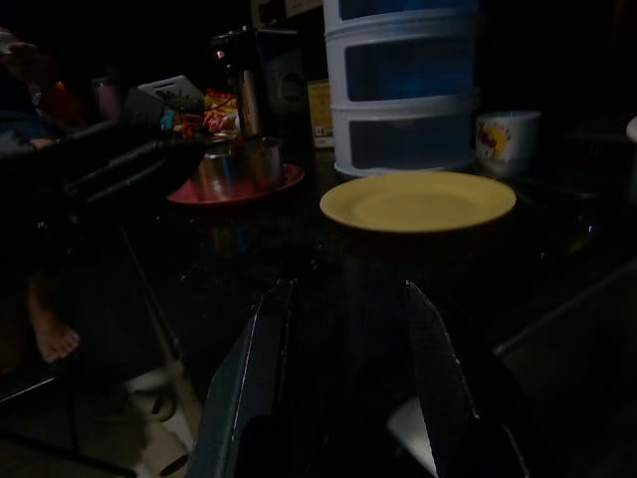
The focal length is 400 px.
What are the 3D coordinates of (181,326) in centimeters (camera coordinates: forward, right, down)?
(29.3, -9.9, 7.0)

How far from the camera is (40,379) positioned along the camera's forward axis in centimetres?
94.9

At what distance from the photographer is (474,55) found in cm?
61.9

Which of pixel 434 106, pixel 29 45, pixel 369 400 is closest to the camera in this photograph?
pixel 369 400

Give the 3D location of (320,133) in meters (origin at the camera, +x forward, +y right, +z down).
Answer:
(0.874, 0.009, -0.208)

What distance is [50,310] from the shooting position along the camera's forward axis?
3.356ft

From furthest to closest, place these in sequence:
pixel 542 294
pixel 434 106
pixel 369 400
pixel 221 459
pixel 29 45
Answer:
1. pixel 29 45
2. pixel 434 106
3. pixel 542 294
4. pixel 369 400
5. pixel 221 459

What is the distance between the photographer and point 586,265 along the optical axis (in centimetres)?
33.8

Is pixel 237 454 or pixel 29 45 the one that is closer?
pixel 237 454

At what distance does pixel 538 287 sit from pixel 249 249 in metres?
0.262

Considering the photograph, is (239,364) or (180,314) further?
(180,314)

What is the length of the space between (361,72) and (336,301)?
1.304 ft

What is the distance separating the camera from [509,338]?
0.287 metres

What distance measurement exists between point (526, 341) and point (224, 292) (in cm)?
23.7

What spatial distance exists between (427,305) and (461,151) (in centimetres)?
56.2

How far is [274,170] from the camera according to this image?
57.8 cm

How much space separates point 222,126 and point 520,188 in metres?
0.820

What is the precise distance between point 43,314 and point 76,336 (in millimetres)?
95

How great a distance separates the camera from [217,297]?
1.071 feet

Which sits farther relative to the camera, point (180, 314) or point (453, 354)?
point (180, 314)

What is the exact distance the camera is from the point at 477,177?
1.628 ft

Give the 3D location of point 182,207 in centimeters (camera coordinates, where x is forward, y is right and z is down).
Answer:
(57.1, -19.0, -3.2)

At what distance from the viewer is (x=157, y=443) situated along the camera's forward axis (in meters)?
1.064
